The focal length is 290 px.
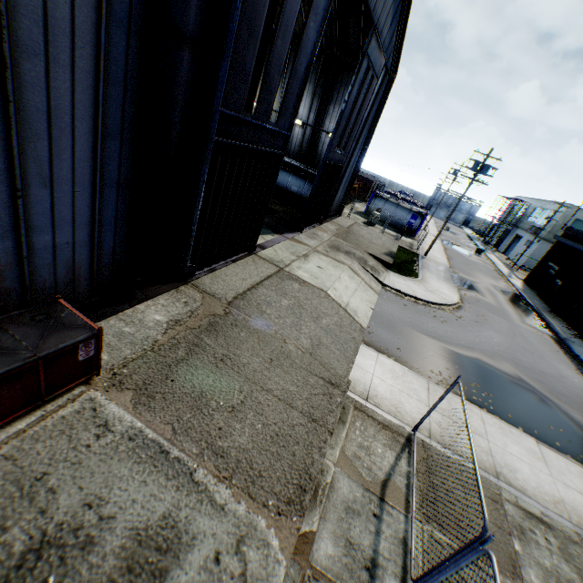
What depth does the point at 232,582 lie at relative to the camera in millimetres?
3916

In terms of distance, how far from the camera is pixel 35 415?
15.7ft

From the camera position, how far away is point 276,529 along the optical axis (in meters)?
4.59

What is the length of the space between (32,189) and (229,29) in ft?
17.5

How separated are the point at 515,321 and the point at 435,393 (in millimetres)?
15781

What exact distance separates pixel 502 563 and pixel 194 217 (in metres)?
10.8

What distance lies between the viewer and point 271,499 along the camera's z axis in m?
4.94

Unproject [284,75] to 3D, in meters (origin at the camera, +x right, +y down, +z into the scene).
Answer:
(-0.56, -17.68, 23.83)

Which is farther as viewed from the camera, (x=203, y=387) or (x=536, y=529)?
(x=536, y=529)

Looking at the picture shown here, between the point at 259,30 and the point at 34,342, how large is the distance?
27.5 ft

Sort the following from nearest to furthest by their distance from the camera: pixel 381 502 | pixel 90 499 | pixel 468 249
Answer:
pixel 90 499 < pixel 381 502 < pixel 468 249

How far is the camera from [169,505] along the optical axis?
14.4ft

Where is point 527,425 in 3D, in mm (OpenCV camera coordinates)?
(8585, 4879, 10586)

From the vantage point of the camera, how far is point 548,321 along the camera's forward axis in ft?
77.3

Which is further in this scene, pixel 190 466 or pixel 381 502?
pixel 381 502

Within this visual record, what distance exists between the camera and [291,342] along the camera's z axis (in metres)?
8.81

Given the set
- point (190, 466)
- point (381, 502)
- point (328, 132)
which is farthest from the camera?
point (328, 132)

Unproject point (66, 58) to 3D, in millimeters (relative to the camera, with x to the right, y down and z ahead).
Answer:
(-3319, -3440, 4309)

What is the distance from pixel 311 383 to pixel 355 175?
22286 millimetres

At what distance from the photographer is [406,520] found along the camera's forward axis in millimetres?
5949

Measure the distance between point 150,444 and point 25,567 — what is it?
185 centimetres

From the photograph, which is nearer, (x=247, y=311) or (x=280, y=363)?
(x=280, y=363)

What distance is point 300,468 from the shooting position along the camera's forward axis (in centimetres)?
556
